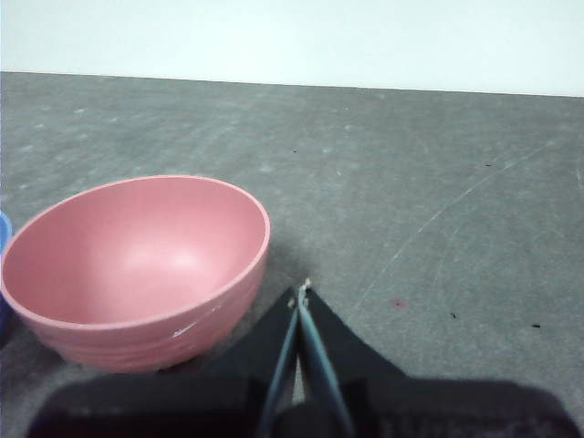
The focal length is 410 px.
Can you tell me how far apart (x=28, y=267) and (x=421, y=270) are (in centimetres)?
26.7

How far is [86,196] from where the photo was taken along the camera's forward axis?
0.941 feet

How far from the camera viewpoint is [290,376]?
111mm

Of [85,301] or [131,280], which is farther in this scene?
[131,280]

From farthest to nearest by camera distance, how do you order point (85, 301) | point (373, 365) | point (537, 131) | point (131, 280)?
point (537, 131) > point (131, 280) > point (85, 301) > point (373, 365)

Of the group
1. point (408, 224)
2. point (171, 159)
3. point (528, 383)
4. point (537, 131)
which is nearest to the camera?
point (528, 383)

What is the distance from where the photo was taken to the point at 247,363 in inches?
3.29

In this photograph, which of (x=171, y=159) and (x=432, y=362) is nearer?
(x=432, y=362)

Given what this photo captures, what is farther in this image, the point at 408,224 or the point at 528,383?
the point at 408,224

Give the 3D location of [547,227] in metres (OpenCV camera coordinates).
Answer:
(0.222, 0.009, 0.369)

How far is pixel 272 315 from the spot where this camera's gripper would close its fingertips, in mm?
27

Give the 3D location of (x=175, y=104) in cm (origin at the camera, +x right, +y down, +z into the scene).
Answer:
(-20.1, -18.4, 67.0)

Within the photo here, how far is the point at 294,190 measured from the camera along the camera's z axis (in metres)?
0.432

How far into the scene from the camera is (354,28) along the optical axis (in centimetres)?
69.1

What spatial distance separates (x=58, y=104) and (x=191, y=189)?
0.513m

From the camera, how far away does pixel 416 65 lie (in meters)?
0.702

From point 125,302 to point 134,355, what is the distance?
118 millimetres

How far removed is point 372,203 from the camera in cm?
40.8

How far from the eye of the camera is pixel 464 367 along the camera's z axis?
0.253 m

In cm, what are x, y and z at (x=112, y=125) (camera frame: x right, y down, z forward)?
(-26.8, -13.3, 59.4)

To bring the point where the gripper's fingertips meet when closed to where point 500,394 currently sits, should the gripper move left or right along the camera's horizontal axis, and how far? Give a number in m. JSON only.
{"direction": "right", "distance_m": 0.027}

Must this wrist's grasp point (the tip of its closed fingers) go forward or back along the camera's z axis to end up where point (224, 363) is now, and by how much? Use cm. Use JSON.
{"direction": "back", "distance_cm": 5.0}

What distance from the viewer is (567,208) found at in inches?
15.53

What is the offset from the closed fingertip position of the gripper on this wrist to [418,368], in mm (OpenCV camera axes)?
(73, 66, 119)

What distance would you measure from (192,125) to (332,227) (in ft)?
1.042

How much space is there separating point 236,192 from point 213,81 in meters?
0.556

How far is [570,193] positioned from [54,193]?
20.88 inches
